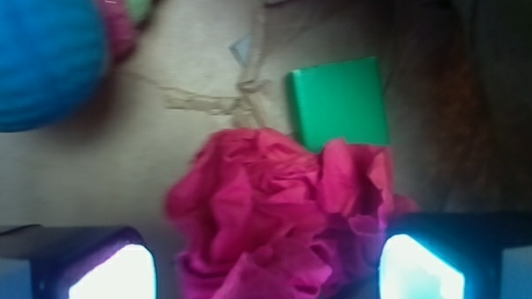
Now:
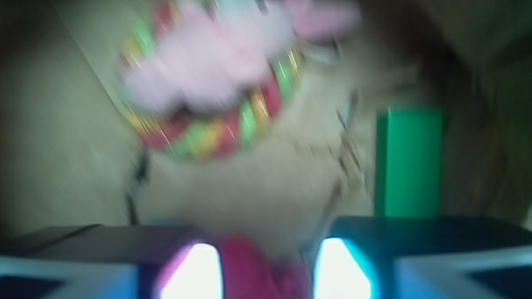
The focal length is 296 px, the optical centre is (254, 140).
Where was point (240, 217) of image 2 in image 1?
[69, 205]
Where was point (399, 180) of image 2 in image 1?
[320, 141]
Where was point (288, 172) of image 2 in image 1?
[150, 132]
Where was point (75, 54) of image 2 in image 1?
out of view
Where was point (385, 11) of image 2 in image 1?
out of view
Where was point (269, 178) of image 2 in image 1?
[117, 141]
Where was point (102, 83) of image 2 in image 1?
out of view
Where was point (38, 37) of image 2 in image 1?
out of view
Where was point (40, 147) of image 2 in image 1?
out of view
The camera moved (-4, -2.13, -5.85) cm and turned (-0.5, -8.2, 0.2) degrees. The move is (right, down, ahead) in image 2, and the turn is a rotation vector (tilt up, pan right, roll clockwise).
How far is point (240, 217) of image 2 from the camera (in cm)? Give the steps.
Match in image 1: (69, 205)
Lens distortion: too large to triangulate
Depth by eye ≈ 16.2 cm
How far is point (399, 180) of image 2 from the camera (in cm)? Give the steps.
Match in image 1: (320, 141)
Lens distortion: small
With the camera's turn undone = (320, 141) rotated by (0.5, 8.2, -0.2) degrees = (366, 138)
Disparity in y = 138 − 180 = -42 px
Pixels from centre = 138 − 140 = -2 px
Depth = (focal length × move down − pixels from centre × move ahead) / disparity = (296 × (-2.13) − (-2) × (-5.85)) / (-42) = (-630.48 − 11.7) / (-42) = -642.18 / (-42) = 15.3 cm
